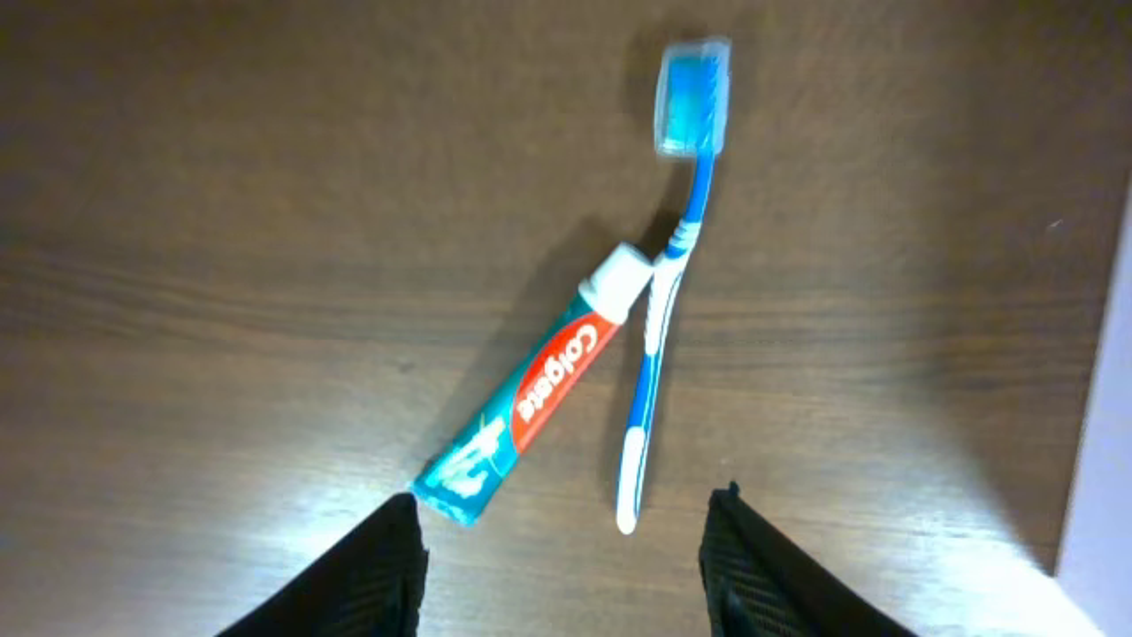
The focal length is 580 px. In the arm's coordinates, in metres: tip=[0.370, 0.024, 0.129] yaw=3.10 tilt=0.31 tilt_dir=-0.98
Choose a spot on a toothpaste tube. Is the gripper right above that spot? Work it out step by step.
Toothpaste tube: at (462, 478)
Where the gripper would land: (631, 334)
Offset right in the image: about -0.067 m
Offset up in the image: about -0.063 m
Image right, in the arm's axes = (cos(yaw), sin(yaw)) = (cos(3.10), sin(3.10)) = (-0.999, 0.042)
Image up, in the arm's axes = (-sin(yaw), cos(yaw)) = (-0.042, -0.999)
Move = offset right * image right + offset up * image up = -0.067 * (-0.999, 0.042) + (-0.063) * (-0.042, -0.999) = (0.070, 0.060) m
Target = tip + move = (0.370, 0.024) + (0.070, 0.060) = (0.440, 0.084) m
Length of the move = sqrt(0.070^2 + 0.060^2) = 0.092 m
Lined up (within 0.02 m)? 0.092 >= 0.02, so no
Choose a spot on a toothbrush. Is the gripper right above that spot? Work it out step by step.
Toothbrush: at (690, 121)
Where the gripper would land: (631, 334)
Offset right in the image: about 0.019 m
Offset up in the image: about 0.080 m
Image right, in the arm's axes = (cos(yaw), sin(yaw)) = (cos(3.10), sin(3.10)) = (-0.999, 0.042)
Image up, in the arm's axes = (-sin(yaw), cos(yaw)) = (-0.042, -0.999)
Move = offset right * image right + offset up * image up = 0.019 * (-0.999, 0.042) + 0.080 * (-0.042, -0.999) = (-0.022, -0.079) m
Target = tip + move = (0.370, 0.024) + (-0.022, -0.079) = (0.348, -0.055) m
Length of the move = sqrt((-0.022)^2 + (-0.079)^2) = 0.082 m
Lined up (within 0.02 m)? 0.082 >= 0.02, so no
